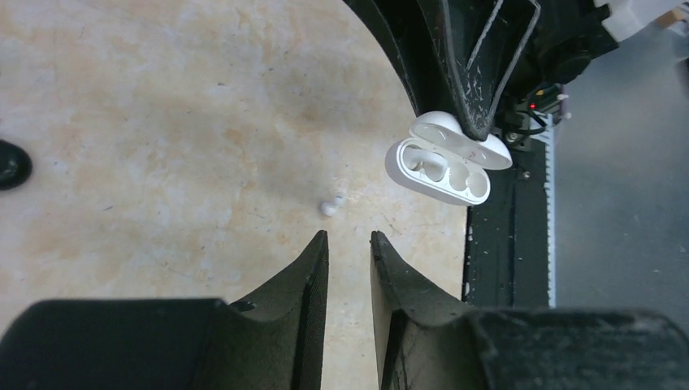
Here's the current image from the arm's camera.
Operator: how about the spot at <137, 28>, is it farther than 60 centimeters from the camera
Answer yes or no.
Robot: no
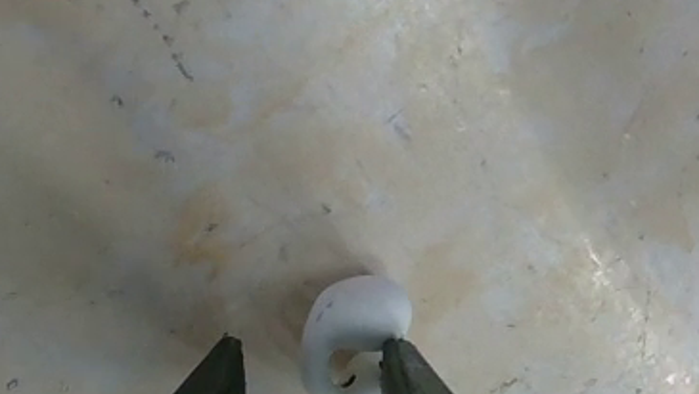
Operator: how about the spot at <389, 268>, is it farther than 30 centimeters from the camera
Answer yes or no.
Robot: no
